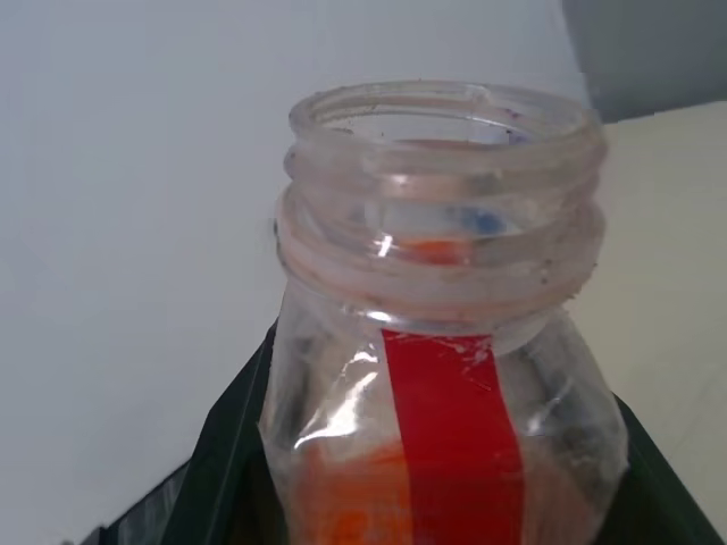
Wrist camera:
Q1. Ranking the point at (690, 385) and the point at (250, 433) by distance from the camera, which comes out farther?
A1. point at (690, 385)

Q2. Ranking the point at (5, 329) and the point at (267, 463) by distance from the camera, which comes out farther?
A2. point at (5, 329)

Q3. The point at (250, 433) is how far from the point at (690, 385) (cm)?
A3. 33.9

